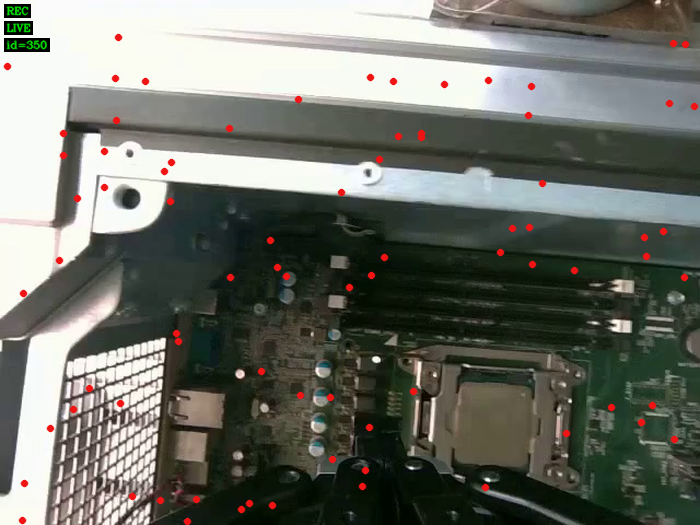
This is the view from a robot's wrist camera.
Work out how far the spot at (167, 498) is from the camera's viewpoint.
222 millimeters
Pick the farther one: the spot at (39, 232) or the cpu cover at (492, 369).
The cpu cover at (492, 369)
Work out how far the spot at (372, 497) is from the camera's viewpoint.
96 millimeters
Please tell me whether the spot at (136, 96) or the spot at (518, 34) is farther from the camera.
The spot at (518, 34)
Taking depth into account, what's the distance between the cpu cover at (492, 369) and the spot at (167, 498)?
184 millimeters
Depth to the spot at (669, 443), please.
238 millimeters
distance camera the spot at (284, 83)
270 millimeters
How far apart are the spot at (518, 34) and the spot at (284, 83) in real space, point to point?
151 millimeters
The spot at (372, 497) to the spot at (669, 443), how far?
229 millimeters
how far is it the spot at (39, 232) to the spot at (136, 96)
39 millimeters
